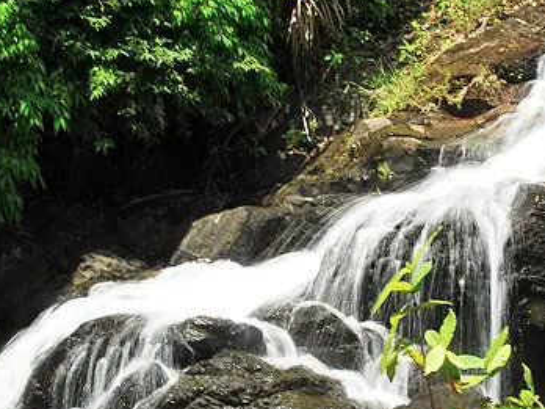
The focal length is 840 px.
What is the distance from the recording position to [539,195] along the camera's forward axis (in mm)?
5796

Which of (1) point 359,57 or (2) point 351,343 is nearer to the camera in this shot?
(2) point 351,343

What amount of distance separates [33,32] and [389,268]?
12.3 feet

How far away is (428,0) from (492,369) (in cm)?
945

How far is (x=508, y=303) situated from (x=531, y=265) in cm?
30

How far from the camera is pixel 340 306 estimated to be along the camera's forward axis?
6115 mm

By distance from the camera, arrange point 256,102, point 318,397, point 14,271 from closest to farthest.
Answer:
point 318,397 < point 14,271 < point 256,102

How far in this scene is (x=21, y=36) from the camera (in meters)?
7.10

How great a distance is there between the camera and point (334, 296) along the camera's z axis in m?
6.17

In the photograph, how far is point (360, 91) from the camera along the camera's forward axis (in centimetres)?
959

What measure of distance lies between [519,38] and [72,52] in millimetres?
4913

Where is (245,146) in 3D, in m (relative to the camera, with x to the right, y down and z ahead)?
(-0.30, -0.66, 9.61)

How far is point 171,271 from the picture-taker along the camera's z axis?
7300 mm

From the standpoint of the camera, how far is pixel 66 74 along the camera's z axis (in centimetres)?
774

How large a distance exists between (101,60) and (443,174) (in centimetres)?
330

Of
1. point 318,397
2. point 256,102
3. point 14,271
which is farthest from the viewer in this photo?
point 256,102

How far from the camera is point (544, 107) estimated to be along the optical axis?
8036 millimetres

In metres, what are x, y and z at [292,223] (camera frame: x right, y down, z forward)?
(0.18, 0.16, 7.38)

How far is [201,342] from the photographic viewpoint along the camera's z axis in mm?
5593

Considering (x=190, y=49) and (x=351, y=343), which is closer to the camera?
(x=351, y=343)

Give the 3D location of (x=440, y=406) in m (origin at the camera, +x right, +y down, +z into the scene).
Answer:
(0.73, 0.88, 3.62)

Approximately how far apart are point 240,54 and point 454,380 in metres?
6.39
